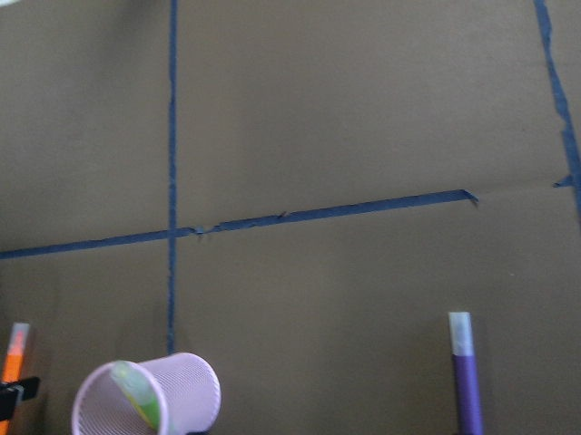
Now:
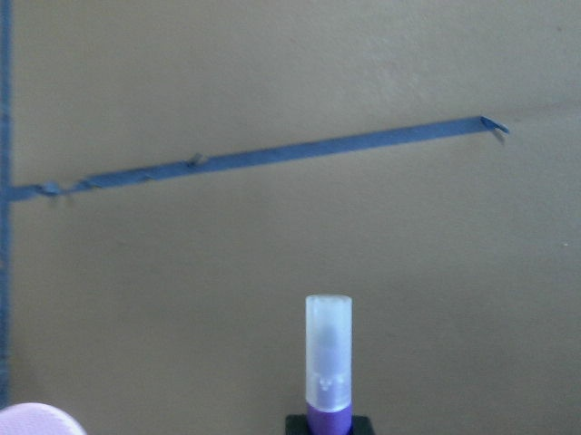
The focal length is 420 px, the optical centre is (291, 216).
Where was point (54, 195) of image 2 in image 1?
[201, 234]
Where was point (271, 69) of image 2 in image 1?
[330, 157]
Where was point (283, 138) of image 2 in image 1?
[336, 201]
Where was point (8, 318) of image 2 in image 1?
[175, 305]
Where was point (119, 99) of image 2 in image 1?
[238, 175]
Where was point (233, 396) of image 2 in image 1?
[302, 358]
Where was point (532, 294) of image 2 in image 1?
[490, 306]
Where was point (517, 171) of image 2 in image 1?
[485, 226]
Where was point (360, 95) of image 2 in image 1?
[385, 175]
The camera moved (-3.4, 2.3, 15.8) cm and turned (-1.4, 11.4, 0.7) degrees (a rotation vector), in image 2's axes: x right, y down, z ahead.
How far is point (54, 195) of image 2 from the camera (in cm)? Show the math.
Same point in image 1: (201, 234)
Lens distortion: small
Corrected for the turn = (201, 234) rotated by (1.4, -11.4, -0.7) degrees = (109, 226)
Shift in x = 109 - 54 = 55 px
Pixels from centre = 109 - 291 = -182 px
Depth = (focal length * move right - pixels from centre * move ahead) / shift = (420 * (-3.4) - (-182) * 15.8) / 55 = (-1428 - (-2875.6)) / 55 = 1447.6 / 55 = 26.3 cm
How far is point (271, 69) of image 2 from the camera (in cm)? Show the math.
Same point in image 1: (330, 157)
Lens distortion: small
Corrected for the turn = (330, 157) rotated by (1.4, -11.4, -0.7) degrees = (245, 146)
Shift in y = 146 - 69 = 77 px
Pixels from centre = 146 - 216 = -70 px
Depth = (focal length * move down - pixels from centre * move ahead) / shift = (420 * 2.3 - (-70) * 15.8) / 77 = (966 - (-1106)) / 77 = 2072 / 77 = 26.9 cm
